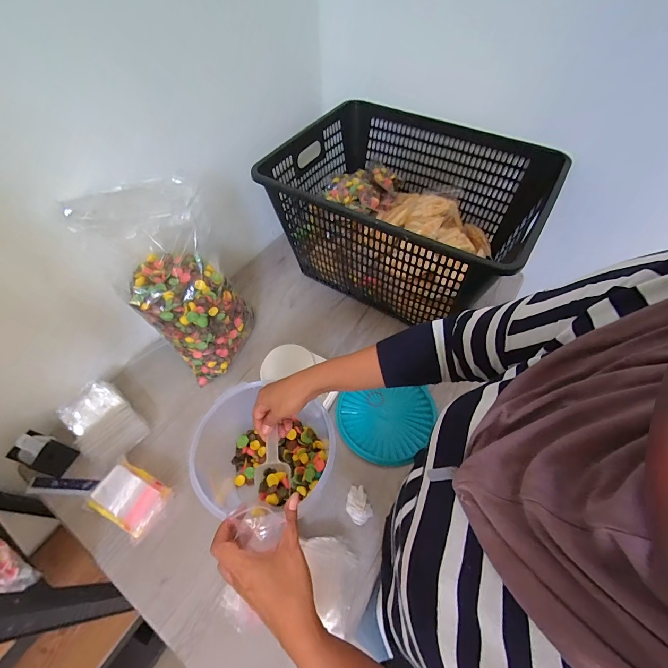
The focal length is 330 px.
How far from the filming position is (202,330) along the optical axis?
2.139 feet

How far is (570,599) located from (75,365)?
87.6cm

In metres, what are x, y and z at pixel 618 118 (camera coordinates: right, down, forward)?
(0.450, -0.341, 0.524)

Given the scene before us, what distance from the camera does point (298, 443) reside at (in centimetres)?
62.1

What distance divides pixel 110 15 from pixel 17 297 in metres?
0.664

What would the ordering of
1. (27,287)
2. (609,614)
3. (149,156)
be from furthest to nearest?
(149,156), (27,287), (609,614)

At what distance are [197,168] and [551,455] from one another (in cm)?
128.7

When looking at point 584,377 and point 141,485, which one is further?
point 141,485

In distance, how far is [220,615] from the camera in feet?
1.718

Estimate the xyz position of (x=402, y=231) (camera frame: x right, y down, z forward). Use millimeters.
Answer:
(115, -173, 558)

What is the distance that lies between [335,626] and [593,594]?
47.5 centimetres

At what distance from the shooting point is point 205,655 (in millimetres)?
497

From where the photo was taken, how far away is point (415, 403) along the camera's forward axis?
0.714 metres

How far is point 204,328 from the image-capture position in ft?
2.142

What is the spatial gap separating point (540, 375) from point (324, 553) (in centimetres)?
47.2

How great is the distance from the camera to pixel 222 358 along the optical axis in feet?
2.361

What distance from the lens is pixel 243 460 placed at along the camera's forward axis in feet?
2.087

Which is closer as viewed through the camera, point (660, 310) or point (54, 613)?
point (660, 310)

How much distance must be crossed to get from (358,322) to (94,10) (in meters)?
0.928

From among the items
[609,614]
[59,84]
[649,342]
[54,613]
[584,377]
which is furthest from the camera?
[59,84]

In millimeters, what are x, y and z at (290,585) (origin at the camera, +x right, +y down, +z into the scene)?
(-43, 252, 331)

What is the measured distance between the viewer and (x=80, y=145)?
1.013 metres

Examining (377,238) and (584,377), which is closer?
(584,377)
